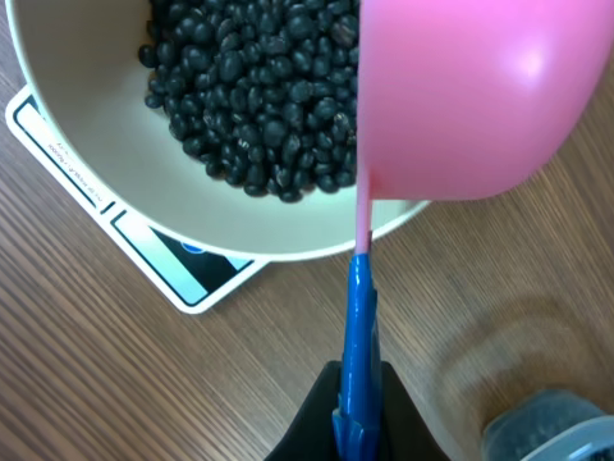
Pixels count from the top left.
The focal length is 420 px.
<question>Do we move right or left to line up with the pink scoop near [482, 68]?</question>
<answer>right</answer>
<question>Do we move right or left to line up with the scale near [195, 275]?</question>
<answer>left</answer>
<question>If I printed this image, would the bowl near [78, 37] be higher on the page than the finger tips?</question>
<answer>yes</answer>
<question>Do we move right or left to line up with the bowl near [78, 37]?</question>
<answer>left</answer>
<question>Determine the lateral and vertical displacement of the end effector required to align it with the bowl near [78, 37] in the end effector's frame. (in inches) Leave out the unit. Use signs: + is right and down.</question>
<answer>(-4.2, -2.9)</answer>
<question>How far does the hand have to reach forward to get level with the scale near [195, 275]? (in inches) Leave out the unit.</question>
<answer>5.3</answer>
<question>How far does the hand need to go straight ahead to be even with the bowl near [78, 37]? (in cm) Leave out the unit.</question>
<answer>9.9</answer>
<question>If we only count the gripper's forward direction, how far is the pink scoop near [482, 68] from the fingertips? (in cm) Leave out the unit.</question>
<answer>1.1</answer>
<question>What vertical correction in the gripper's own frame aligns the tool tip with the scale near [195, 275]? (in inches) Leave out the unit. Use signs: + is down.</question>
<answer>2.1</answer>
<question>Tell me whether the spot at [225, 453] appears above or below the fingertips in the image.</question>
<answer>below</answer>
